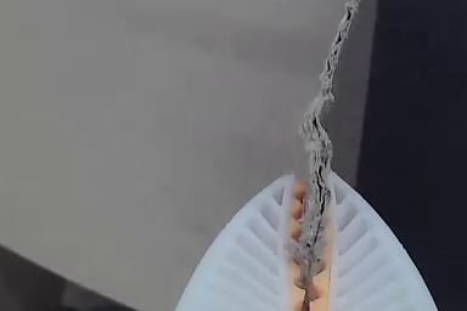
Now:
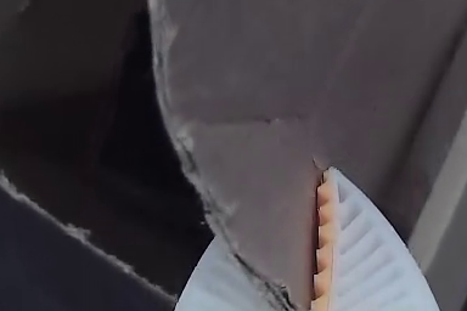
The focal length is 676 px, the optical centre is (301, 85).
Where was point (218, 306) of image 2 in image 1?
moved
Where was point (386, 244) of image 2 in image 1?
moved
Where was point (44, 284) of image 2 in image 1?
out of view
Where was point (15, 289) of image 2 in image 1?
out of view
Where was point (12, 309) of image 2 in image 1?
out of view
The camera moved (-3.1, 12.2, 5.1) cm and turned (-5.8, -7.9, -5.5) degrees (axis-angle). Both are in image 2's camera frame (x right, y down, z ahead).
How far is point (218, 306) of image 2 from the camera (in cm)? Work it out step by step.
Match in image 1: it moved, so can't triangulate
Depth ≈ 11.3 cm
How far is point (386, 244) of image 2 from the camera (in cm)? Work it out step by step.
Match in image 1: it moved, so can't triangulate
Depth ≈ 12.0 cm
